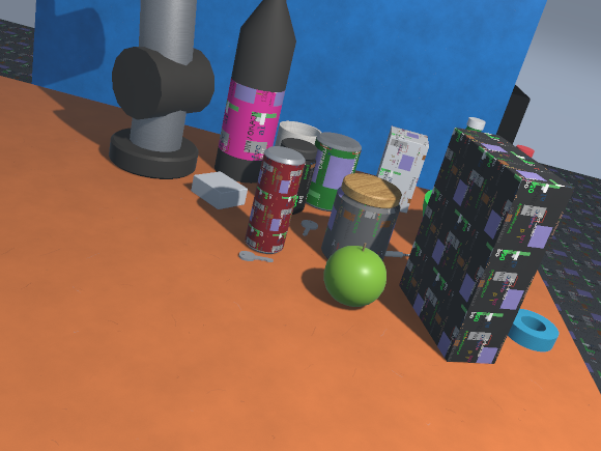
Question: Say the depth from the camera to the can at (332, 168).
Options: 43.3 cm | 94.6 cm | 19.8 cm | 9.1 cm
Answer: 94.6 cm

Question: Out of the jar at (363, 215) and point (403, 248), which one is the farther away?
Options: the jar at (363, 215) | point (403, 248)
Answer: point (403, 248)

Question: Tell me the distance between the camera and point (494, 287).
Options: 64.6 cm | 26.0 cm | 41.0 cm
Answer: 64.6 cm

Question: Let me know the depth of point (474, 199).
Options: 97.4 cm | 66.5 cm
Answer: 66.5 cm

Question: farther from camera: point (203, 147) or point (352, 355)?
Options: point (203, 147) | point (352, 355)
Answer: point (203, 147)

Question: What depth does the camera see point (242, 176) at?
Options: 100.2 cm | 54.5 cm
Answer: 100.2 cm

